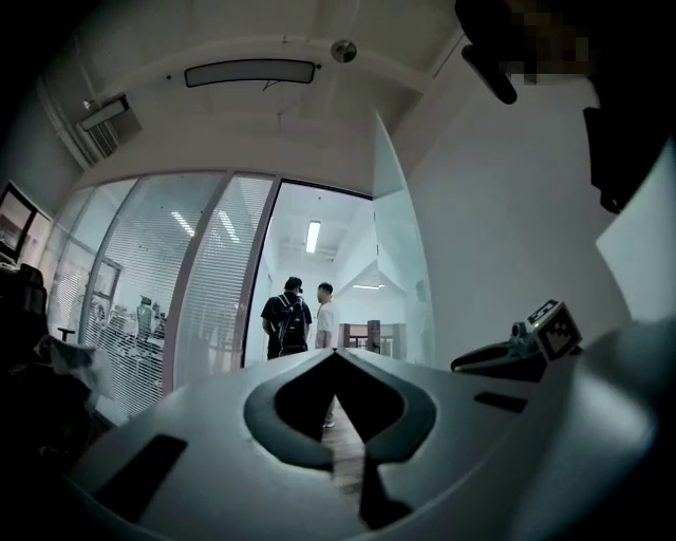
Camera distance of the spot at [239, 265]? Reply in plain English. The spot at [239, 265] is at a depth of 0.917 metres.
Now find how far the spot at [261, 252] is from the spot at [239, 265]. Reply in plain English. Taking depth into account, the spot at [239, 265] and the spot at [261, 252] are 0.175 metres apart.
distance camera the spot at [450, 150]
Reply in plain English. The spot at [450, 150] is at a depth of 0.830 metres.
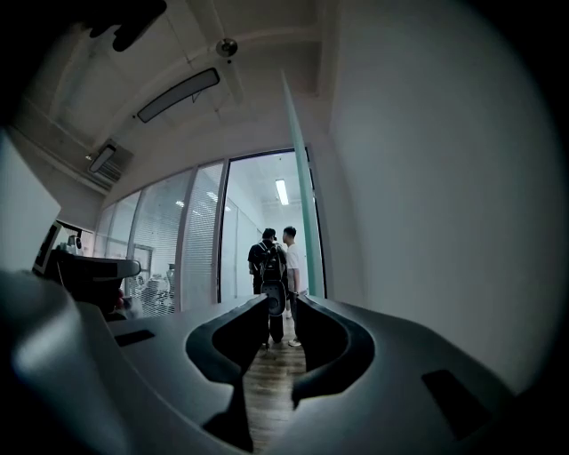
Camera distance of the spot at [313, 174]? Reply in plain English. The spot at [313, 174] is at a depth of 1.159 metres.
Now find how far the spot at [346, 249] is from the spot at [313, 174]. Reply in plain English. Taking depth into account, the spot at [313, 174] and the spot at [346, 249] are 0.711 metres apart.
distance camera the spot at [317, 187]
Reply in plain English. The spot at [317, 187] is at a depth of 1.120 metres.
